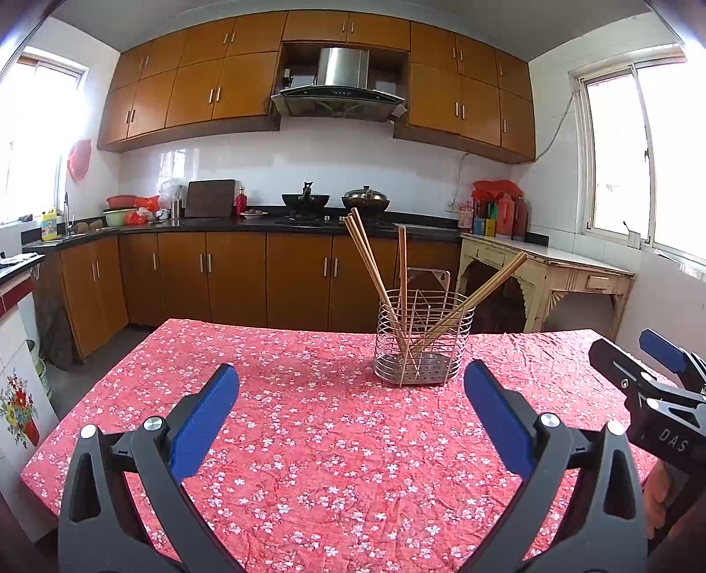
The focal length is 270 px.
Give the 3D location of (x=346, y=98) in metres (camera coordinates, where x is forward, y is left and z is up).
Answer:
(1.406, 0.036, 1.173)

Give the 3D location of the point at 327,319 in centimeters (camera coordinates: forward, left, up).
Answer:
(164.9, 15.0, -19.8)

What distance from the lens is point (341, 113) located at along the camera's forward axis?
5.562ft

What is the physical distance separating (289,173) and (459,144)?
132.4cm

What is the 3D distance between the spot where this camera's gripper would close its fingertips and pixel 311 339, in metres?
0.411

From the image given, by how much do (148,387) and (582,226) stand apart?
2187 millimetres

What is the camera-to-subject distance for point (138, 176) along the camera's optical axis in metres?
1.741

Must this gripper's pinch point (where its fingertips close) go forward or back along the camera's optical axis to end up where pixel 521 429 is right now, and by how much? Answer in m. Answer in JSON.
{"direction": "back", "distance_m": 0.068}

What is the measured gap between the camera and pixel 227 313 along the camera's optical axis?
62.01 inches

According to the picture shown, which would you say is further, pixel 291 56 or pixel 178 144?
pixel 178 144

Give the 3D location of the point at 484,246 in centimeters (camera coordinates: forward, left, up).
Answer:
(126.4, -67.3, 20.7)

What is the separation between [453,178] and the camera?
201.1 cm

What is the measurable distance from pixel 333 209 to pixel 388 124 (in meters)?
0.833

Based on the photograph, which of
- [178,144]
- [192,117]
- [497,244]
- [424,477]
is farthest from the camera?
[178,144]

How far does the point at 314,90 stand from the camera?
4.409 ft

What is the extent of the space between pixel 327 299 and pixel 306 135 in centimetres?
126.2

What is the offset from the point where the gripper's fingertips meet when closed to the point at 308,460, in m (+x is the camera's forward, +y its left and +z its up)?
(0.119, 0.047, -0.154)

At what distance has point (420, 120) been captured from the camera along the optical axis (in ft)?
4.973

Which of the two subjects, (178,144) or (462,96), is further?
(178,144)

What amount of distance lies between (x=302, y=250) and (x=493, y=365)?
1237 millimetres

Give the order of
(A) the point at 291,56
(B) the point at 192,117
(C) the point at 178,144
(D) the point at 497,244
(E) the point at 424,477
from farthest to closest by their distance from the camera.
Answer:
1. (C) the point at 178,144
2. (A) the point at 291,56
3. (B) the point at 192,117
4. (D) the point at 497,244
5. (E) the point at 424,477

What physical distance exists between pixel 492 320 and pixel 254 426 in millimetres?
1259

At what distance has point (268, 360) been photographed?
43.5 cm

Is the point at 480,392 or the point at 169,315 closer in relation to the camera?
the point at 480,392

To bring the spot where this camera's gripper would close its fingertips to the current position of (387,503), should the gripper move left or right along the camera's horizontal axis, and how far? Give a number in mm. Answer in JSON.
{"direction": "right", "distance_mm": 34}

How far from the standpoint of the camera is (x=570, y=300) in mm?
1395

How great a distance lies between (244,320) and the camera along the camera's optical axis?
1600 mm
